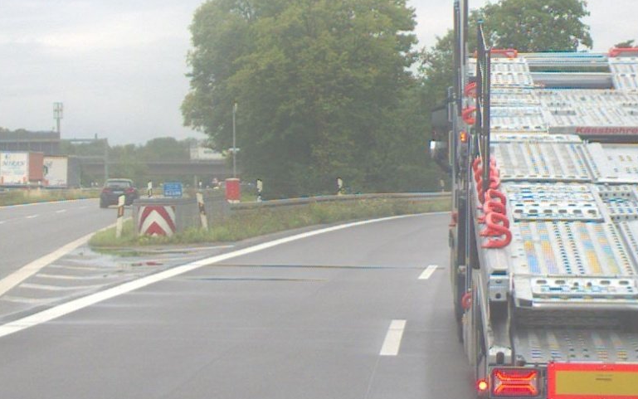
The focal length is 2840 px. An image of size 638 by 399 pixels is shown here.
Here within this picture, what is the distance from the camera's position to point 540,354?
1341 centimetres

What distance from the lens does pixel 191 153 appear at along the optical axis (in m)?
72.4

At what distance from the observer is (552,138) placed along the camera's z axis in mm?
22309

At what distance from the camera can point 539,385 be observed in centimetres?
1362

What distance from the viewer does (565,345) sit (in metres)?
14.7

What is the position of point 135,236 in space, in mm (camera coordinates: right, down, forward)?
(-3937, 798, 61022)

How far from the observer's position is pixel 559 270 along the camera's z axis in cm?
1493

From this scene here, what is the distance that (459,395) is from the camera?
44.7 ft

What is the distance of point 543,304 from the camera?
1412 centimetres

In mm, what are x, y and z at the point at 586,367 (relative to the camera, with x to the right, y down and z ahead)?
(1274, 793, 13566)

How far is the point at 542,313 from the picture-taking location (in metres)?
13.6

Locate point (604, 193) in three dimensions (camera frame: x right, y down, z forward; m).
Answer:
(1.83, -0.04, 18.30)
